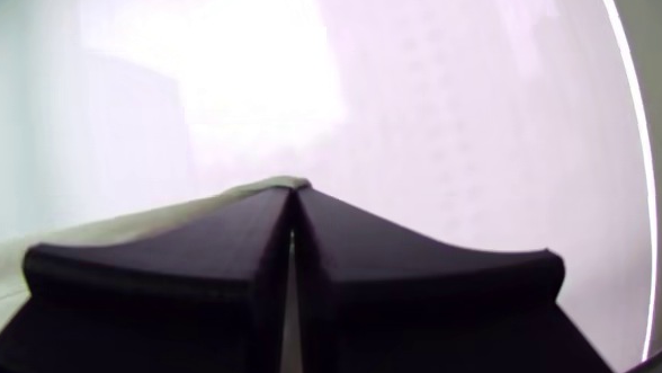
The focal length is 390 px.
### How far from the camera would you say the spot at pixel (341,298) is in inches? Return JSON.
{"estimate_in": 1.6}

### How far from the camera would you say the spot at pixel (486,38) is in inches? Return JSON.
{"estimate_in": 24.2}

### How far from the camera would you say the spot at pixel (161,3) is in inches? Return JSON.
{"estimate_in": 26.6}

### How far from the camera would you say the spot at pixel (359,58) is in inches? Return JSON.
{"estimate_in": 25.5}

